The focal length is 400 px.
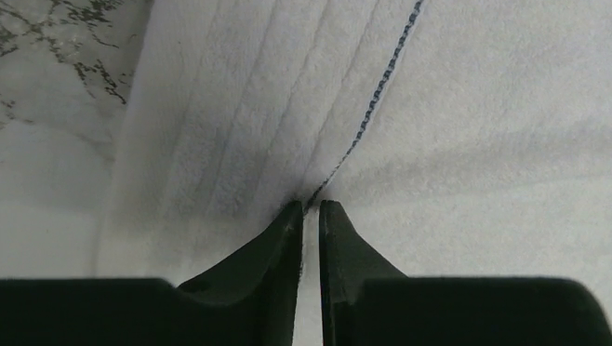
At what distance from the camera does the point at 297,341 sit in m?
0.210

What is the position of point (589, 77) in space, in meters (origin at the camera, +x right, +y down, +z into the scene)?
(0.117, -0.039, 0.156)

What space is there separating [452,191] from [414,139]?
3.7 centimetres

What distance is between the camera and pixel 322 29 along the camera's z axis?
0.115 metres

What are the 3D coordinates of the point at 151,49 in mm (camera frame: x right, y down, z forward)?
(-40, -32, 106)

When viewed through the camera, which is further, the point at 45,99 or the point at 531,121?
the point at 531,121

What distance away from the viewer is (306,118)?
0.131 metres

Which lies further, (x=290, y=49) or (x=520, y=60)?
(x=520, y=60)

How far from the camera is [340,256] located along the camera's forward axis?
92 millimetres

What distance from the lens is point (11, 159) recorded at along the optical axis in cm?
11.4

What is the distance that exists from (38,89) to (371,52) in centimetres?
9.2

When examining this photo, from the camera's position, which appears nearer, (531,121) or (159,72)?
(159,72)

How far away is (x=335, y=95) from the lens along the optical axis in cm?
12.9

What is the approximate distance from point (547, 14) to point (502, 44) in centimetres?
1.9

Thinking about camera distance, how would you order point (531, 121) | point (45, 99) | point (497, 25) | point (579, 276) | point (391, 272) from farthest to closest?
point (579, 276) → point (531, 121) → point (497, 25) → point (45, 99) → point (391, 272)

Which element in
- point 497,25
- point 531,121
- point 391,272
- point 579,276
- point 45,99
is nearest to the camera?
point 391,272

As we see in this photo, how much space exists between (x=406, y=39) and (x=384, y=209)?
71mm

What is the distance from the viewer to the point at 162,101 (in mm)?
115

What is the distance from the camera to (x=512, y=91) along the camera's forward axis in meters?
0.149

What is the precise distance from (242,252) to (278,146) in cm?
4.7

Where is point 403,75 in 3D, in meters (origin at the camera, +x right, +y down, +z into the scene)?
(0.032, -0.032, 0.131)

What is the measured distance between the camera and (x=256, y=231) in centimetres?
15.4

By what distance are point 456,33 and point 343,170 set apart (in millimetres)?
61
